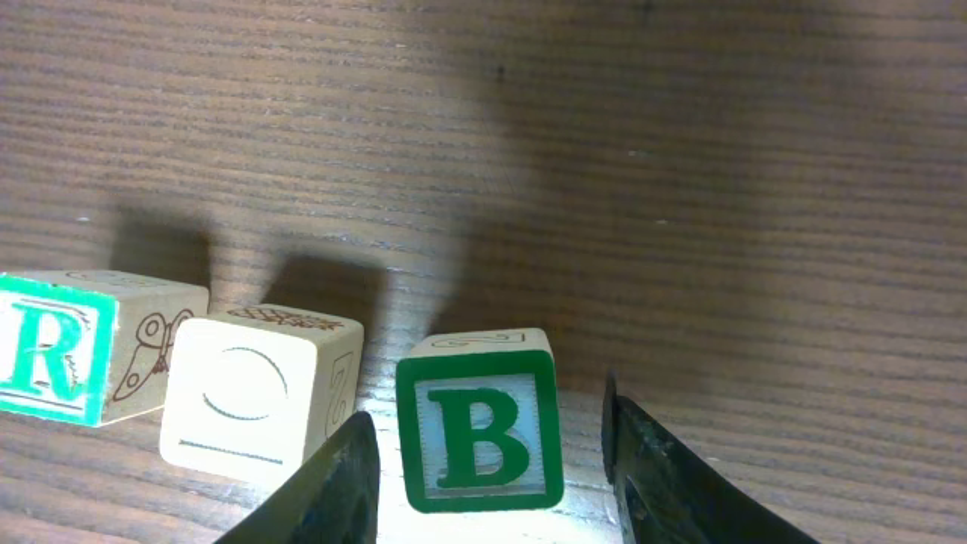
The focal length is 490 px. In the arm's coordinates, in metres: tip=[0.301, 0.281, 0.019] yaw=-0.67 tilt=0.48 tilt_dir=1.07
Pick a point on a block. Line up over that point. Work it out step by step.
Block: at (475, 377)
Going straight down, the gripper lands at: (477, 449)
Gap right in the picture ≈ 0.000 m
Gap up in the picture ≈ 0.015 m
Picture right, in the arm's axes = (cos(yaw), sin(yaw)) = (cos(-0.67), sin(-0.67)) = (0.784, -0.621)
Picture up, in the arm's axes = (-sin(yaw), cos(yaw)) = (0.621, 0.784)
Move = gap right · picture right + gap up · picture up = 0.000 · (0.784, -0.621) + 0.015 · (0.621, 0.784) = (0.009, 0.012) m
Target = tip + move = (0.301, 0.281) + (0.009, 0.012) = (0.310, 0.293) m
Distance to move = √(0.009² + 0.012²) = 0.015 m
Lined up to begin with (within 0.02 m)? 0.015 < 0.02, so yes
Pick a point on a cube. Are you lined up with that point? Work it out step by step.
Cube: at (260, 402)
Going straight down, the gripper lands at: (477, 449)
Gap right in the picture ≈ -0.042 m
Gap up in the picture ≈ 0.008 m
Picture right, in the arm's axes = (cos(yaw), sin(yaw)) = (cos(-0.67), sin(-0.67)) = (0.784, -0.621)
Picture up, in the arm's axes = (-sin(yaw), cos(yaw)) = (0.621, 0.784)
Move = gap right · picture right + gap up · picture up = -0.042 · (0.784, -0.621) + 0.008 · (0.621, 0.784) = (-0.028, 0.032) m
Target = tip + move = (0.301, 0.281) + (-0.028, 0.032) = (0.273, 0.313) m
Distance to move = √((-0.028)² + 0.032²) = 0.043 m
Lined up (within 0.02 m)? 0.043 ≥ 0.02, so no
